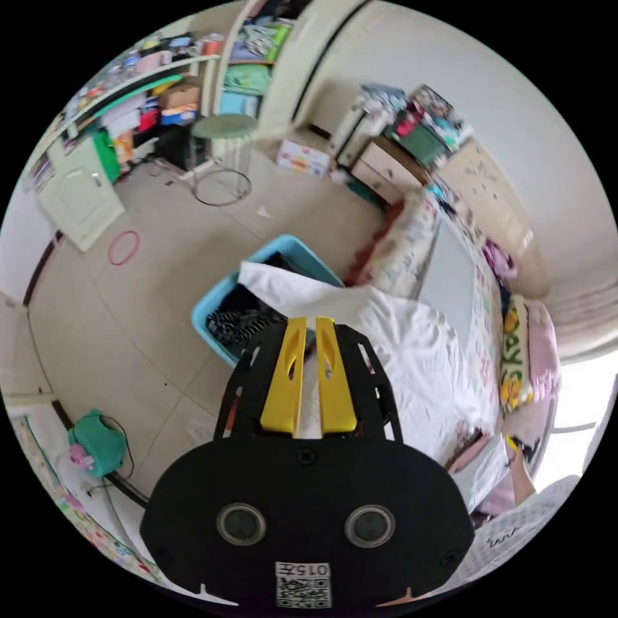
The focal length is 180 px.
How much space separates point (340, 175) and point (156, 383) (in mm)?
1954

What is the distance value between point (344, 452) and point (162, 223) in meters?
1.352

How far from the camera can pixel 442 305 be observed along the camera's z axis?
66.8cm

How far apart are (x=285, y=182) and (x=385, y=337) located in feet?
4.182

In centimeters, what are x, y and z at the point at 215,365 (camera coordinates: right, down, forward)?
(-46.7, 24.6, 80.2)

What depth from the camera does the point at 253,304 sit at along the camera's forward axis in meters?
0.700

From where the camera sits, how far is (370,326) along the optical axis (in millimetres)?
537

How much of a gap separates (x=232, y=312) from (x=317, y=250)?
65.4 cm

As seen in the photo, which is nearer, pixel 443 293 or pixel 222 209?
pixel 443 293

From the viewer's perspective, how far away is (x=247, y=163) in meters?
1.051

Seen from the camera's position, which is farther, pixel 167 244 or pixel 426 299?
pixel 167 244

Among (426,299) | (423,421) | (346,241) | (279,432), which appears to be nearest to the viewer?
(279,432)

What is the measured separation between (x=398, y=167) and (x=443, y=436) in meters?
1.665

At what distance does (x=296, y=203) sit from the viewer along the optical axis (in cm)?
111.0

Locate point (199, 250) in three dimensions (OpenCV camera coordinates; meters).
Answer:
(-0.621, -0.364, 0.863)

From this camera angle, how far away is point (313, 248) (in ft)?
3.532

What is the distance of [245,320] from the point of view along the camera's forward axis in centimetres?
69.0

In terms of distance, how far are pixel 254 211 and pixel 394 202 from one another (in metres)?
1.117

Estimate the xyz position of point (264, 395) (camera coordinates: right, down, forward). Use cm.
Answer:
(-2.0, 3.4, 7.1)

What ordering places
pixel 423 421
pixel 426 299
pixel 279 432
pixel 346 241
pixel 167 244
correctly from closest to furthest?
pixel 279 432 < pixel 423 421 < pixel 426 299 < pixel 167 244 < pixel 346 241

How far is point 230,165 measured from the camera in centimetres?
100.6

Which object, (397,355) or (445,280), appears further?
(445,280)

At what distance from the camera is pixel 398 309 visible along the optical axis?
58.6 cm
